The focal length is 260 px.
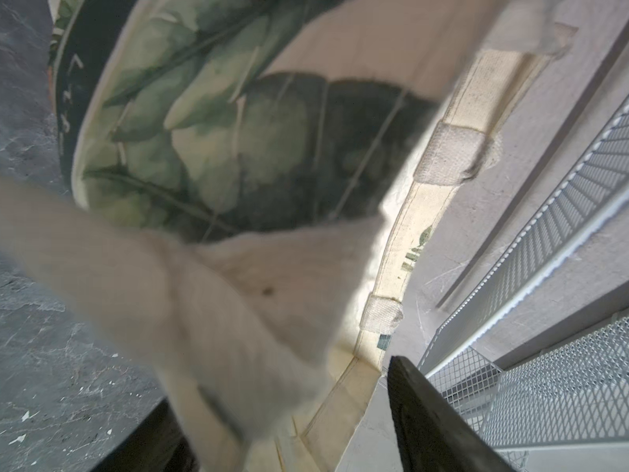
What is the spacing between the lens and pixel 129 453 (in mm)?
58

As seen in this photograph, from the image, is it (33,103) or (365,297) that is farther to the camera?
(365,297)

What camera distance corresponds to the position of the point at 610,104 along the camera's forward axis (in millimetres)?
173

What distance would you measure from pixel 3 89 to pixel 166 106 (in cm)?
17.6

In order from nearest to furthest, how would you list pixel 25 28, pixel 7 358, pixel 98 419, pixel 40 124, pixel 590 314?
pixel 25 28, pixel 40 124, pixel 7 358, pixel 590 314, pixel 98 419

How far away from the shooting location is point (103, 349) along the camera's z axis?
27.8cm

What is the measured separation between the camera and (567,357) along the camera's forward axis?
29.6 centimetres

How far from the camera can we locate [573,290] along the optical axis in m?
0.269

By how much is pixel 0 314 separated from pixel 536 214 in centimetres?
41.7

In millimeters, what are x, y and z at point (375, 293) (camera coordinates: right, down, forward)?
(55, 48, 244)

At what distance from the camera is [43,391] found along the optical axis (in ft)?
0.793

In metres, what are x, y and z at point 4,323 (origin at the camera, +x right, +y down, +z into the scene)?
(-0.240, 0.063, 0.195)

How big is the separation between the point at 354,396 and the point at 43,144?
30.1 cm

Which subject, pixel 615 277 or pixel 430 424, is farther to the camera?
pixel 615 277

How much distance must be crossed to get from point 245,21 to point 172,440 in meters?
0.095

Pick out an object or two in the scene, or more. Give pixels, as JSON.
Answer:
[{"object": "loose handle strap", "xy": [211, 305]}]

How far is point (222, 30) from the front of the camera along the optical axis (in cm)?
6.1

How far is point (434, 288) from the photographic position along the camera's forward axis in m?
0.376
